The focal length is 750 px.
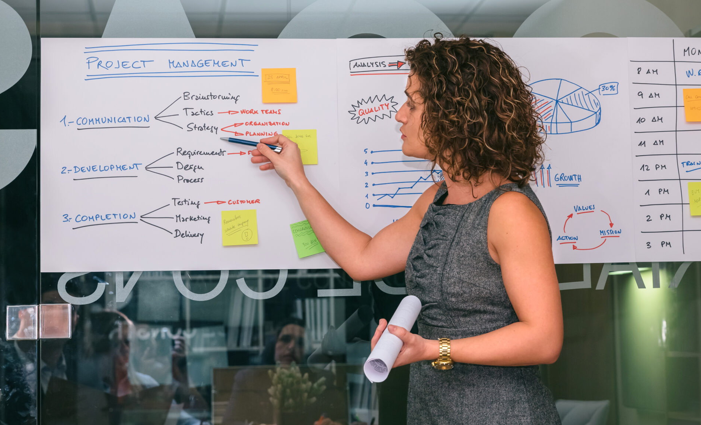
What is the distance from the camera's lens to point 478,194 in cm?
159

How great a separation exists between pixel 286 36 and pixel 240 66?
153 mm

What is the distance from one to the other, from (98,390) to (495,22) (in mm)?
1491

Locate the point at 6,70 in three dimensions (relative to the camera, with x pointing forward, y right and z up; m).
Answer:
(2.05, -0.91, 0.38)

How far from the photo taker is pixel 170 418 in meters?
2.06

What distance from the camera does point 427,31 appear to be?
2136 millimetres

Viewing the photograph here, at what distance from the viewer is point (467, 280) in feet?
4.93

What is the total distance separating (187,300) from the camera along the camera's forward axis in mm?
2074

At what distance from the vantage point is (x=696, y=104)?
2138 millimetres

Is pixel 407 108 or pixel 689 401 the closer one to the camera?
pixel 407 108

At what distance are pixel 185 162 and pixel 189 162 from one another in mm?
12

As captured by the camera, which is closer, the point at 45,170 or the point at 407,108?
the point at 407,108

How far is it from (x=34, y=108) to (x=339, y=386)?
111cm

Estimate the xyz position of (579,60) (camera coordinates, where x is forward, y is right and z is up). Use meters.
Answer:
(2.14, 0.67, 0.44)

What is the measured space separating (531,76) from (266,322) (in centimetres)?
102

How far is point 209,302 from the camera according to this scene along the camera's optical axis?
81.9 inches

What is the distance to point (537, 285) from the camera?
4.65 feet

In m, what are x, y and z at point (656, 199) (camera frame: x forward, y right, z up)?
(2.13, 0.88, 0.04)

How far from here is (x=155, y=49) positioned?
207cm

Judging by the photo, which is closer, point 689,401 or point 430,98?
point 430,98

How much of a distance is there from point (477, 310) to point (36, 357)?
3.98 feet
